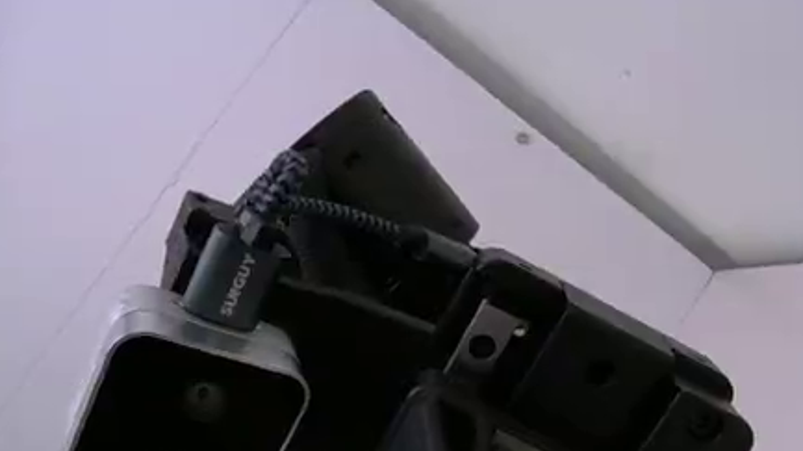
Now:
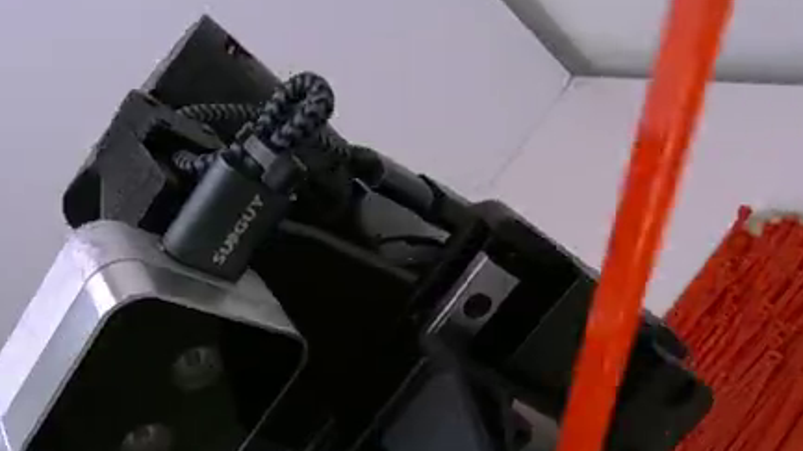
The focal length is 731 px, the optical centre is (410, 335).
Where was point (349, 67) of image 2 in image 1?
hidden
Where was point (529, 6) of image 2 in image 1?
[664, 212]
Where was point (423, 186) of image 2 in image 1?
moved
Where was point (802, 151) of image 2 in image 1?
out of view
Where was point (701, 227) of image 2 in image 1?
out of view
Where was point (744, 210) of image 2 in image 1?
out of view
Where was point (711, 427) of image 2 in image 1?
out of view
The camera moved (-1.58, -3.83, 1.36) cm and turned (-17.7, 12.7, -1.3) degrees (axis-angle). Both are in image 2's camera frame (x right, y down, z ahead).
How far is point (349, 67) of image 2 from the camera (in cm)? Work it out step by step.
Match in image 1: hidden, so can't triangulate
Depth ≈ 81.4 cm
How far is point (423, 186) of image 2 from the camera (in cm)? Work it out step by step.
Match in image 1: it moved, so can't triangulate
Depth ≈ 19.7 cm
